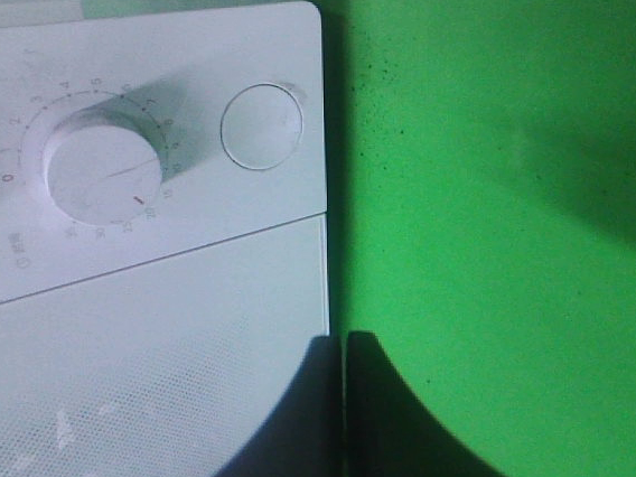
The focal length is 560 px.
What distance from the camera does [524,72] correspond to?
147 millimetres

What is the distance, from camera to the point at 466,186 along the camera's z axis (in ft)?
0.580

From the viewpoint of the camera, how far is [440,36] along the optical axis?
0.576 feet

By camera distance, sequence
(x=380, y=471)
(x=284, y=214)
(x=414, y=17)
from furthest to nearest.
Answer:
1. (x=284, y=214)
2. (x=414, y=17)
3. (x=380, y=471)

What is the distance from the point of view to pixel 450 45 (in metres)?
0.172

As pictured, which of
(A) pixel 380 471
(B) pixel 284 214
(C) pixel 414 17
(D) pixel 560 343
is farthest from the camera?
(B) pixel 284 214

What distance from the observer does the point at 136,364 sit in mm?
249

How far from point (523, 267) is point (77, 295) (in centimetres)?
16.4

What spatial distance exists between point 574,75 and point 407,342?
5.01 inches

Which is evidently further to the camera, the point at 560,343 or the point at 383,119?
the point at 383,119

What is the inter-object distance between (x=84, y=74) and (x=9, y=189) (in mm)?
47

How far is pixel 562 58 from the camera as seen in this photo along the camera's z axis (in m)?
0.136

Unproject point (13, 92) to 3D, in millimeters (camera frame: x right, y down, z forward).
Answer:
(-95, -46, 178)

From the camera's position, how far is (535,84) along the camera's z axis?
0.476 ft

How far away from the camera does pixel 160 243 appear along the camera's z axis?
0.225 m

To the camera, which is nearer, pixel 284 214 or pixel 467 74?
pixel 467 74

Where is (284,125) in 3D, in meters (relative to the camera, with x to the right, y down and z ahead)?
(-0.013, -0.045, 0.223)

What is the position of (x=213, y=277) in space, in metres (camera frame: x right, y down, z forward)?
(-0.045, 0.017, 0.244)

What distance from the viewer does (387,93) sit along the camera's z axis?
8.22 inches

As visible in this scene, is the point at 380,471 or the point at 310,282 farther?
the point at 310,282

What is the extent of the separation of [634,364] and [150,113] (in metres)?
0.167

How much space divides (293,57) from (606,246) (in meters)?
0.131

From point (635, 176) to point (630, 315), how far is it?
3.3 cm
